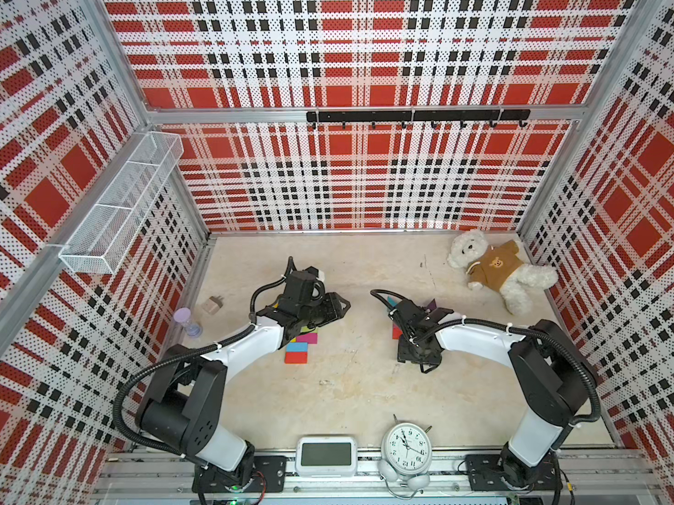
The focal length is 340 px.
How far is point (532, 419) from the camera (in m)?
0.558
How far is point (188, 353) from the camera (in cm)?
48.2
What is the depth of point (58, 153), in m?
0.657
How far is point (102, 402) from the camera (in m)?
0.763
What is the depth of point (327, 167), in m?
1.077
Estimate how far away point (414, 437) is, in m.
0.763
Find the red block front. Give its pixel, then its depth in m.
(289, 357), 0.915 m
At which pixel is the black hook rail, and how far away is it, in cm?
(313, 118), 89.9 cm
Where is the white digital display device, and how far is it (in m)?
(337, 457), 0.729 m
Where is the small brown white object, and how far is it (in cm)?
(212, 305), 101.5 cm
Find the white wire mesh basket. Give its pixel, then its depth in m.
(100, 241), 0.702 m
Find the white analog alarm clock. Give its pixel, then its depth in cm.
(406, 446), 74.6 cm
